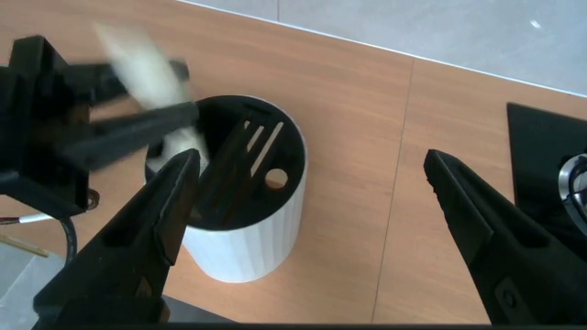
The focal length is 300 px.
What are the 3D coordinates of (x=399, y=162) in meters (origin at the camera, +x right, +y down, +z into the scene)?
(0.195, -0.003, 0.541)

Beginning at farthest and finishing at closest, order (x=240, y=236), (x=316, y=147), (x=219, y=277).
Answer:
(x=316, y=147)
(x=219, y=277)
(x=240, y=236)

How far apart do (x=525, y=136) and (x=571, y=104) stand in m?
0.146

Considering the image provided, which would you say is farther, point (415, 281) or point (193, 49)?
point (193, 49)

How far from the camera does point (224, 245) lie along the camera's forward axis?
0.284m

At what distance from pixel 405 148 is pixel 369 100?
0.408 feet

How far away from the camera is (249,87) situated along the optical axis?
2.037ft

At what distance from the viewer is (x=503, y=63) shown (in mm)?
605

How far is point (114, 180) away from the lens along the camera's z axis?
1.584ft

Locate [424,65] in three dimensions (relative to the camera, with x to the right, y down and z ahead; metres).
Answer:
(0.277, -0.208, 0.625)

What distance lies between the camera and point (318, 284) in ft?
1.370

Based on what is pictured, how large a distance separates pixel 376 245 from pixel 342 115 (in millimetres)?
253

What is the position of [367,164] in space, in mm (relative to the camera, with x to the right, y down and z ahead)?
(134, 0, 534)

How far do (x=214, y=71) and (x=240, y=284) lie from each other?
0.444m

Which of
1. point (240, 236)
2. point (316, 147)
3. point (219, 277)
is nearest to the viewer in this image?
point (240, 236)

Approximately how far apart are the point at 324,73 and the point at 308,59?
0.050 metres

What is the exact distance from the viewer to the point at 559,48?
550 millimetres

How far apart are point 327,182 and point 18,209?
47.7cm

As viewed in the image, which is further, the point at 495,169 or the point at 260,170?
the point at 495,169

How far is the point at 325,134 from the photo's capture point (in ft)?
1.830

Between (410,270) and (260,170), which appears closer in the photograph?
(260,170)

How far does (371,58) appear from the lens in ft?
2.097

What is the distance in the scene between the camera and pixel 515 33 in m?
0.549
